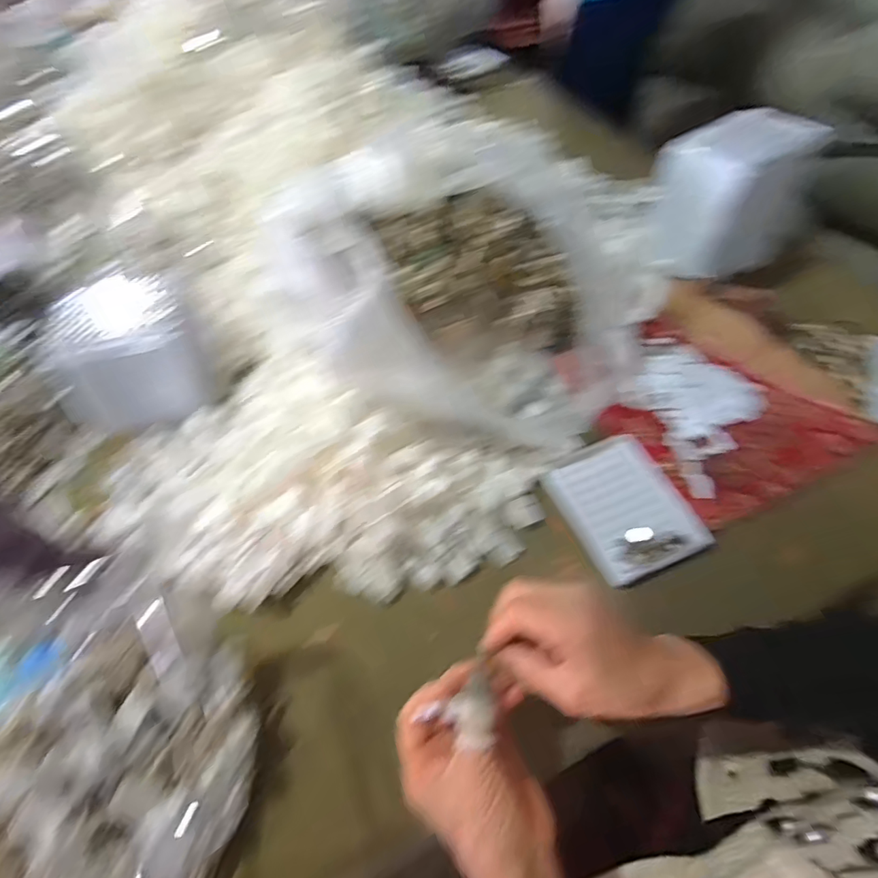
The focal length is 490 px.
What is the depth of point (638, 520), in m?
0.47
